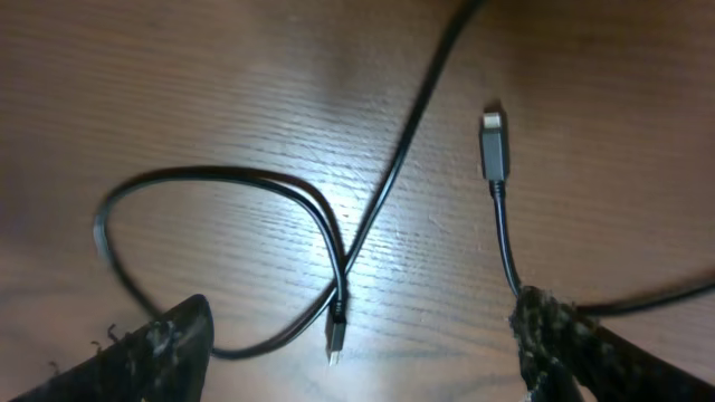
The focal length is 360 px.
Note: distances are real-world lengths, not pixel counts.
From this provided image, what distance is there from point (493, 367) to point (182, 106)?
0.699 feet

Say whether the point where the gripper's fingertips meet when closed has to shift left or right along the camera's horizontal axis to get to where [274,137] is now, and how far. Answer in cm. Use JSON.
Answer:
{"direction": "left", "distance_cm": 3.5}

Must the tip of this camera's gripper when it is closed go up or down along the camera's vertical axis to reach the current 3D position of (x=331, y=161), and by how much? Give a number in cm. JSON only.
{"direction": "up", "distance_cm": 5.2}

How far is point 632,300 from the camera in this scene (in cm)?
17.9

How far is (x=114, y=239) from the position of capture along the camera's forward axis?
19.4 cm

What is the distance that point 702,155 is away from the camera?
0.147 m

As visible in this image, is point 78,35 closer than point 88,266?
Yes

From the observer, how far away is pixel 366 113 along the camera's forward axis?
153 mm

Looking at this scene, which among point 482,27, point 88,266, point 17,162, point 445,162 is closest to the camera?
point 482,27

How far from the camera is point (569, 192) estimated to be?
6.26 inches

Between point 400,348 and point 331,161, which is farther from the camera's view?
point 400,348

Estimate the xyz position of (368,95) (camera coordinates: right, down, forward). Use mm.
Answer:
(6, -43, 150)

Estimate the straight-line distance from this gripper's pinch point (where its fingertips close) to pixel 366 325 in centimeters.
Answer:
11.4

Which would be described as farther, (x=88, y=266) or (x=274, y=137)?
(x=88, y=266)

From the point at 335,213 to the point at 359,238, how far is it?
0.056 feet

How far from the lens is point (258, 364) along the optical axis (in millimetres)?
224

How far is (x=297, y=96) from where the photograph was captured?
153mm

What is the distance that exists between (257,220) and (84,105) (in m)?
0.094

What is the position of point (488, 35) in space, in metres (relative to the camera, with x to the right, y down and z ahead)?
(0.051, -0.062, 0.137)

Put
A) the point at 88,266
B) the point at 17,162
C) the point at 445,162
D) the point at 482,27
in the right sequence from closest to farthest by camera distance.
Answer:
the point at 482,27 → the point at 445,162 → the point at 17,162 → the point at 88,266

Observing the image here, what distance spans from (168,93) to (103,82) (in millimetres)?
30

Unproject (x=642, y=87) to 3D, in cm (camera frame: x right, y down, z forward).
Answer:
(11.2, -4.3, 13.9)

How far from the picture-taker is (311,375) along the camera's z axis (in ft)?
0.733

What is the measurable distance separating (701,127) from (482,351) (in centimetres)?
14.4

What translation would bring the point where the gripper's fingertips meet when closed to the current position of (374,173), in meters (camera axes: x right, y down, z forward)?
(0.010, -0.046, 0.070)

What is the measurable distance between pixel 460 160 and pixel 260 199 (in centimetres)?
9.5

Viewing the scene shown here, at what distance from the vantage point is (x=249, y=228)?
18.3cm
